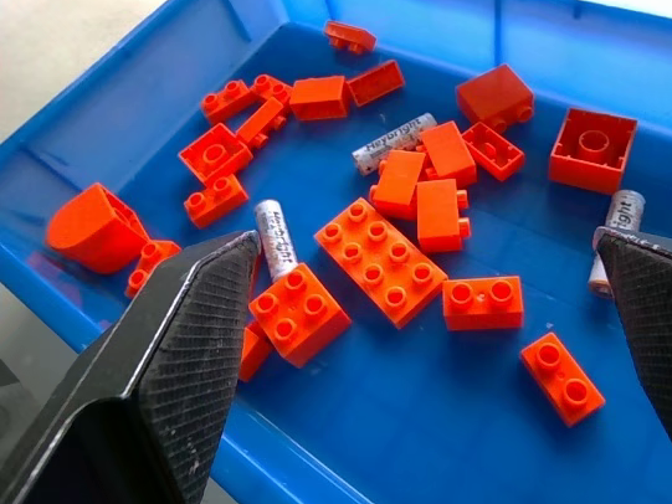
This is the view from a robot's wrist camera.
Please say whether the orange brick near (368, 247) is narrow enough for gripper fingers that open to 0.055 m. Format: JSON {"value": true}
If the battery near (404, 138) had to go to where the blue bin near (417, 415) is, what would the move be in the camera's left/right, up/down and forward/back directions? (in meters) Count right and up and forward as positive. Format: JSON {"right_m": 0.004, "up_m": -0.112, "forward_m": -0.059}
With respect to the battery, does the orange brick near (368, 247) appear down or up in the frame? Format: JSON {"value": "down"}
